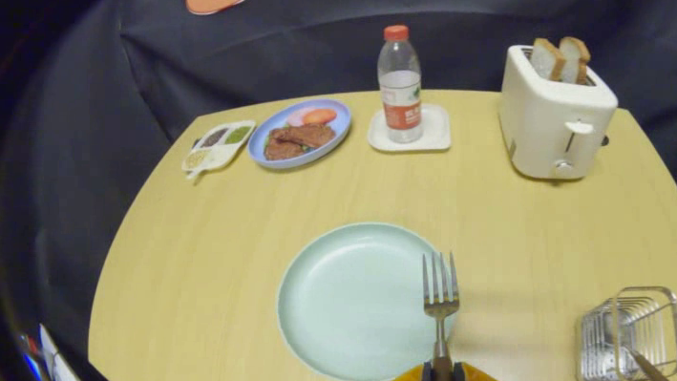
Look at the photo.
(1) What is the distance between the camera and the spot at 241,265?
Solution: Around 42 centimetres.
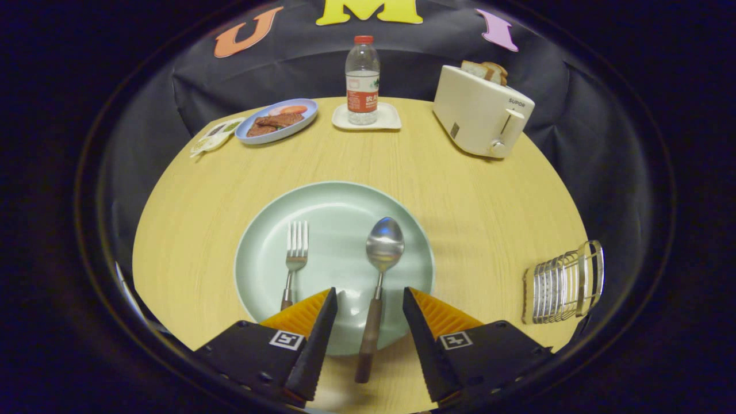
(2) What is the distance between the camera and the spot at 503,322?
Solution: Around 6 centimetres.
